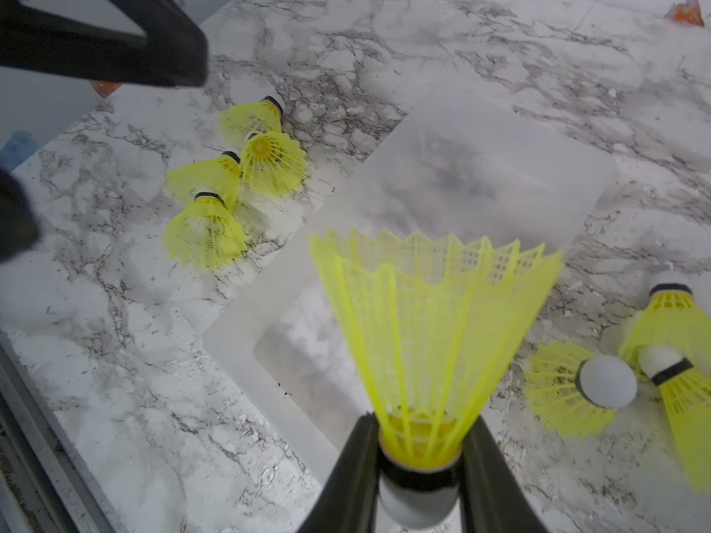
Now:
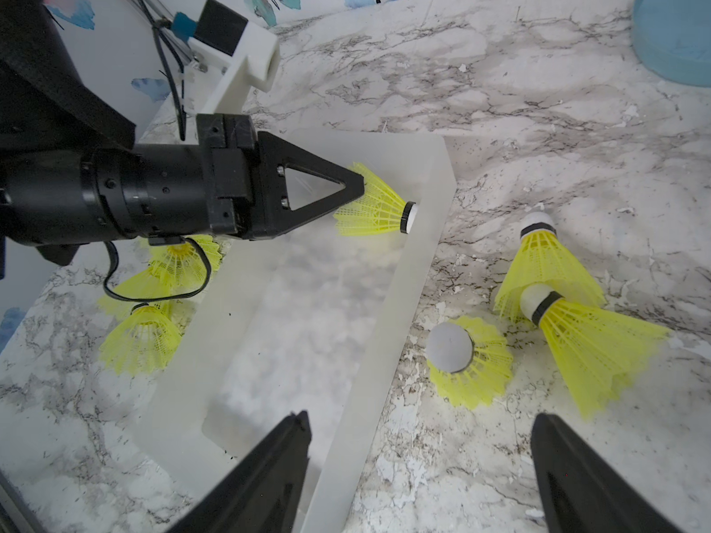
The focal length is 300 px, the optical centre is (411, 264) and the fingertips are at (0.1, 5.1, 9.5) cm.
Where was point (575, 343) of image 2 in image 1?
out of view
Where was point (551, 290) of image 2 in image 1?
[683, 356]
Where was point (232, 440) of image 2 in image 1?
[288, 375]
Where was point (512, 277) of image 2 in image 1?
[645, 329]
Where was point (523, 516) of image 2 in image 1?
out of view
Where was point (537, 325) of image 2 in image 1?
[655, 382]
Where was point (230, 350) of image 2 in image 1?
[303, 282]
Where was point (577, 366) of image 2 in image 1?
[709, 441]
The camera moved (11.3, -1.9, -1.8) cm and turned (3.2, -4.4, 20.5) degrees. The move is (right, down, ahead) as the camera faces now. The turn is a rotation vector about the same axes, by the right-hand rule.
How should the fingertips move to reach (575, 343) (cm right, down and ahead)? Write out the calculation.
Same point in image 1: out of view, so can't triangulate
Depth ≈ 17.4 cm
Right of the camera ≈ 9.5 cm
Down from the camera ≈ 4.3 cm
From the fingertips = (right, down, depth) − fingertips = (9.5, 4.3, 17.4) − (0.1, 5.1, 9.5) = (9.4, -0.8, 7.9) cm
Would the fingertips close on that exact spot? no
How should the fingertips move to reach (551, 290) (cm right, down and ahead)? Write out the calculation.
Same point in image 1: (683, 356)
Lens distortion: small
Corrected for the turn = (683, 356) rotated by (-3.2, 4.4, -20.5) degrees = (751, 267)
Parallax in x = 751 − 551 = 200 px
Pixels from centre = 751 − 411 = 340 px
Depth = (focal length × move right − pixels from centre × move ahead) / parallax = (300 × 11.3 − 340 × (-1.8)) / 200 = (3390 − (-612)) / 200 = 4002 / 200 = 20.0 cm
Right of the camera = (x − centre x) × depth / focal length = (551 − 411) × 20.0 / 300 = 9.3 cm
Down from the camera = (y − centre y) × depth / focal length = (290 − 264) × 20.0 / 300 = 1.7 cm
From the fingertips = (right, down, depth) − fingertips = (9.3, 1.7, 20.0) − (0.1, 5.1, 9.5) = (9.2, -3.4, 10.5) cm
Would the fingertips close on that exact spot? no
